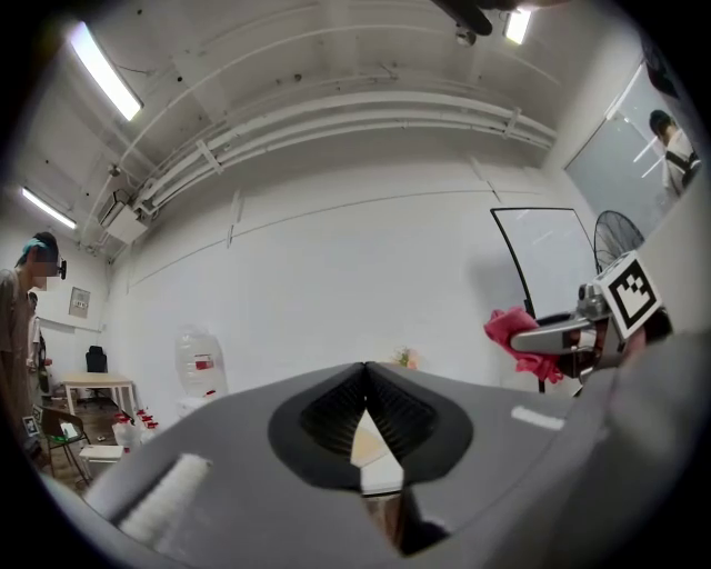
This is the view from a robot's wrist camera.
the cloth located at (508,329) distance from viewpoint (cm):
17
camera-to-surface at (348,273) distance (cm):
107
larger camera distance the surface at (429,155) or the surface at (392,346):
surface at (429,155)
